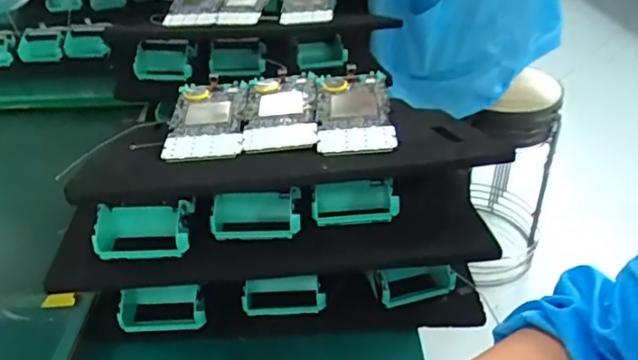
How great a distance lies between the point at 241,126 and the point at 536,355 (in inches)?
11.77

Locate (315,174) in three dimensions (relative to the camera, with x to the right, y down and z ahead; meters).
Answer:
(-0.002, -0.004, 0.394)

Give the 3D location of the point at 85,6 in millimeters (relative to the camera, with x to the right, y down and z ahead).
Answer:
(-510, -378, 1146)

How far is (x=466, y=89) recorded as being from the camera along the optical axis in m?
1.066

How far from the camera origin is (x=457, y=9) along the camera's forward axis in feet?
3.166

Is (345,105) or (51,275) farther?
(345,105)

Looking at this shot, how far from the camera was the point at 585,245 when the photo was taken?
162.3 cm

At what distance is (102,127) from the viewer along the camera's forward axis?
831mm

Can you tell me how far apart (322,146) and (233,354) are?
19.5 cm

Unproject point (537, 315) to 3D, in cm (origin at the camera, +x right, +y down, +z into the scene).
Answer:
(16.1, 9.9, 38.7)

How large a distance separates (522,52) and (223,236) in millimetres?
941

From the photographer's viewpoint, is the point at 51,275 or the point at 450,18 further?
the point at 450,18

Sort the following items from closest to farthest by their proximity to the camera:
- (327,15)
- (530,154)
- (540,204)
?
1. (327,15)
2. (530,154)
3. (540,204)

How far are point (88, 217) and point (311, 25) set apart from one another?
38.4cm

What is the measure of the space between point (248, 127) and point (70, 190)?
0.522 ft

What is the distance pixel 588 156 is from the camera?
155.8cm

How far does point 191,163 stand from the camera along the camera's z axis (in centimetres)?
42.6

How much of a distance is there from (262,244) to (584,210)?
4.794 ft

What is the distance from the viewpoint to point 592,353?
1.160ft

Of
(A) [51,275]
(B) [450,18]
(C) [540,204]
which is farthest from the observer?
(C) [540,204]

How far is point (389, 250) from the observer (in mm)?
412

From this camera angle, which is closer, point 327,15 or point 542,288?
point 327,15

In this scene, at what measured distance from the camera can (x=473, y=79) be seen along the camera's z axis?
3.427 ft
